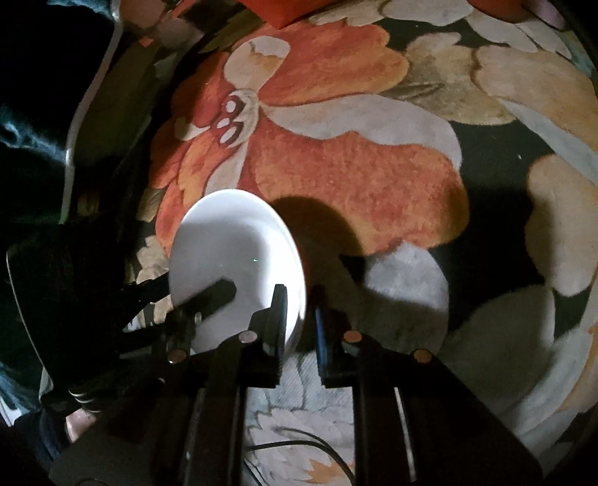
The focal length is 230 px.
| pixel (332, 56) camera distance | 14.5 centimetres |
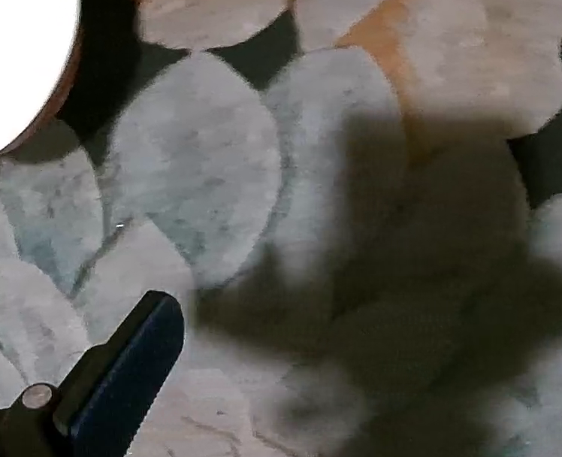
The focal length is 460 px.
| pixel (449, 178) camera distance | 19.1 centimetres |
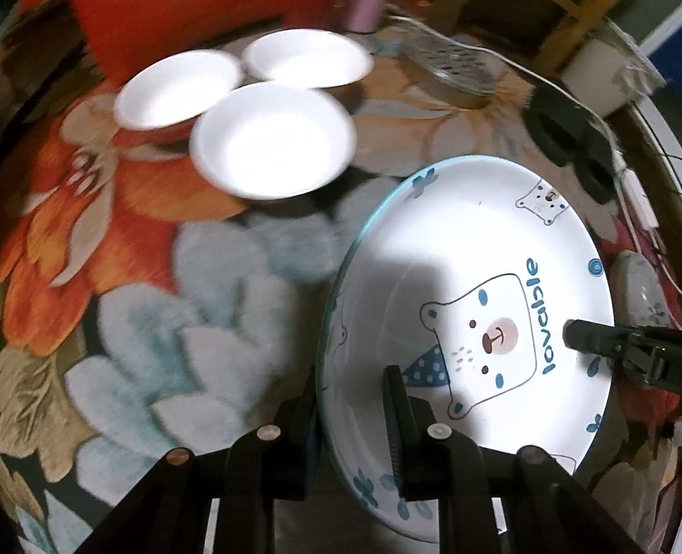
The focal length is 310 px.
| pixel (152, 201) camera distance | 20.7 centimetres |
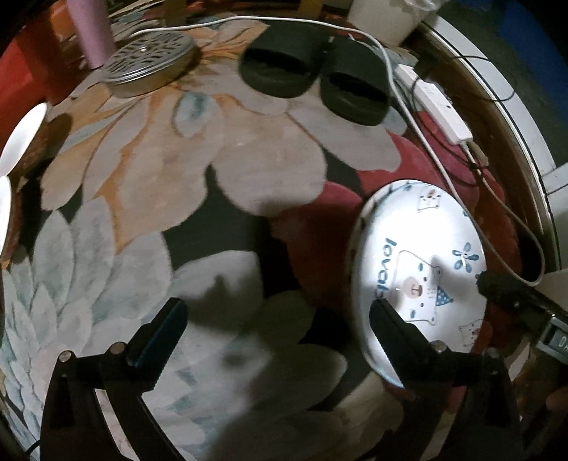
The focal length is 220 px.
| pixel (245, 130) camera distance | 20.5 centimetres |
